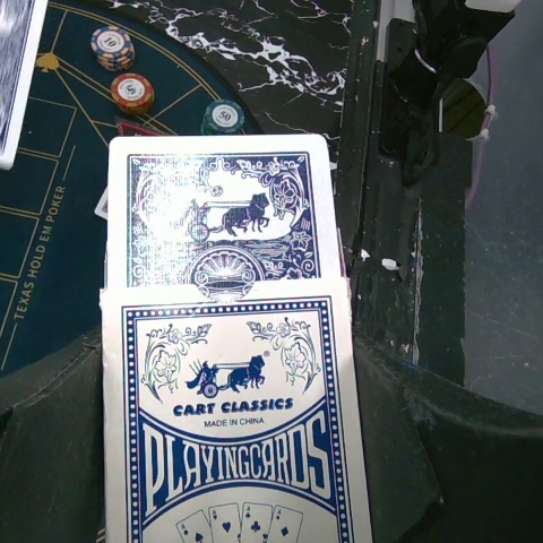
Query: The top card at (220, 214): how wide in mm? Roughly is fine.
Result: 62
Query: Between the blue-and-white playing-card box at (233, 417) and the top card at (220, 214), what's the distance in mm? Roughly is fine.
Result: 54
